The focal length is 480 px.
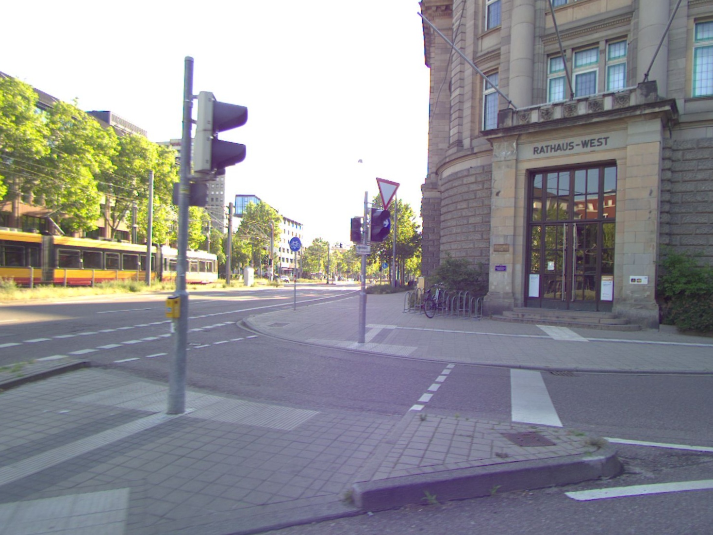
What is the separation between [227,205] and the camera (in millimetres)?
42996

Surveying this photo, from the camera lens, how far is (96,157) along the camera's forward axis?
49780 millimetres

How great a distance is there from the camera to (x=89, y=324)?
11919 mm

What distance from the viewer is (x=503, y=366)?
8.39 meters

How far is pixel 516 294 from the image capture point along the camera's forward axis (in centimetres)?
1806

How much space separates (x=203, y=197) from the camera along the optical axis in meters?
4.97

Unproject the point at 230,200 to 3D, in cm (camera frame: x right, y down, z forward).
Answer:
(-1131, -577, 4326)

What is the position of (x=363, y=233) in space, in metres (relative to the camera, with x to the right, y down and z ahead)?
(0.16, -0.77, 11.26)

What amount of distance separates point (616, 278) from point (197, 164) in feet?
50.7

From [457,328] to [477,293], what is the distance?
6.24 metres

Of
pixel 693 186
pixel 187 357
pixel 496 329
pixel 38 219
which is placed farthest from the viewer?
pixel 38 219

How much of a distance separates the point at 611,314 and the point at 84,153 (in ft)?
155

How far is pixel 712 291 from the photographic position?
1573 cm

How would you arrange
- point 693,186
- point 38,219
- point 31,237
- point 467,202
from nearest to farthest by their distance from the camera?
1. point 693,186
2. point 467,202
3. point 31,237
4. point 38,219

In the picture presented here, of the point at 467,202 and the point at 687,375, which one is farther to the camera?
the point at 467,202

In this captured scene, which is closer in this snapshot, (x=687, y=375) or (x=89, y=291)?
(x=687, y=375)

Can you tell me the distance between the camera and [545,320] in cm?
1615

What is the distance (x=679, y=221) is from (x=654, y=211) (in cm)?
109

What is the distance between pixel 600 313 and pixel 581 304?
4.65 ft

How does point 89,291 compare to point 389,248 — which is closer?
point 89,291

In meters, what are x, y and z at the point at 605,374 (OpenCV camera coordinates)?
(4.20, 1.73, 7.99)

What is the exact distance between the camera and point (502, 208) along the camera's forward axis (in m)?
18.3

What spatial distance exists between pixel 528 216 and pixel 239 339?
13.1 metres
